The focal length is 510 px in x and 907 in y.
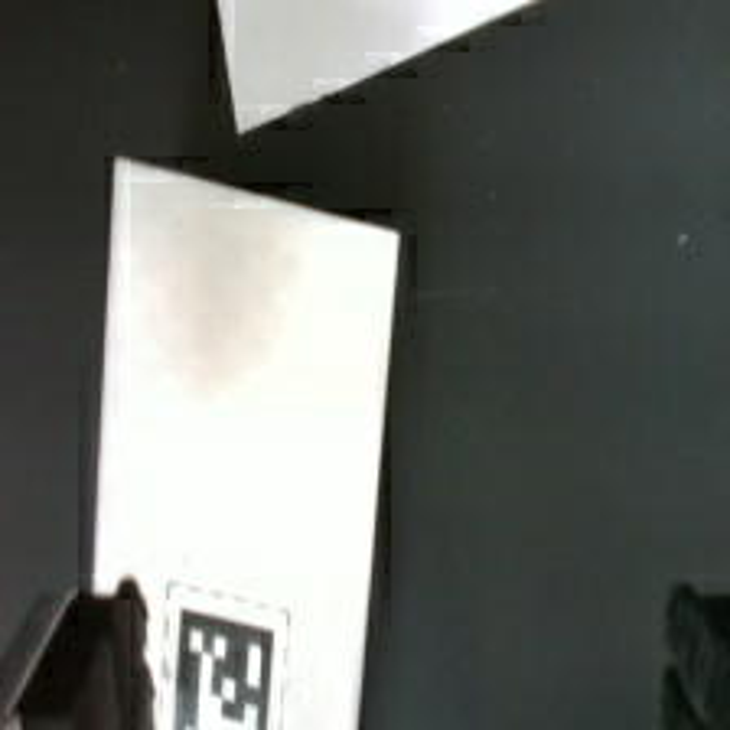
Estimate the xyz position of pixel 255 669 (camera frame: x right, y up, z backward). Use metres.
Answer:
(-0.025, -0.037, -0.111)

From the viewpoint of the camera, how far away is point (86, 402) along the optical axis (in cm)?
13.8

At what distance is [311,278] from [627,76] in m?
0.087

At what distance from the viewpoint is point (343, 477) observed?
10.8 cm

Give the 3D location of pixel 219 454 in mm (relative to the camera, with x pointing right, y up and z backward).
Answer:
(-32, -11, -108)

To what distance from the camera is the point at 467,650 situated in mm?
140

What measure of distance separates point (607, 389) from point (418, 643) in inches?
2.47

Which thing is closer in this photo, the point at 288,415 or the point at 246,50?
the point at 288,415

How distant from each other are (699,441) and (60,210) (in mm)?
170

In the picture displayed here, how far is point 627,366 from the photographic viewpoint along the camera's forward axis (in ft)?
0.441

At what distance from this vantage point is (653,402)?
0.442 feet

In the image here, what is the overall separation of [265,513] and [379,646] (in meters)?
0.048

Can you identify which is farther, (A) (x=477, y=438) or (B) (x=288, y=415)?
(A) (x=477, y=438)

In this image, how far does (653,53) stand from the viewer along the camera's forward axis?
130mm

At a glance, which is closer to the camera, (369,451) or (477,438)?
(369,451)

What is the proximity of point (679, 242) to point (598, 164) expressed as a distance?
24 millimetres

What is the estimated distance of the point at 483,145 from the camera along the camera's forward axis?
0.434ft

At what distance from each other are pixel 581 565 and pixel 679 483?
0.028 meters

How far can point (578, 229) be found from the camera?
0.133 meters

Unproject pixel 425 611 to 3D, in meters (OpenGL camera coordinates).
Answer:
(0.015, -0.038, -0.139)

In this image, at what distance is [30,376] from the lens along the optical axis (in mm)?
138
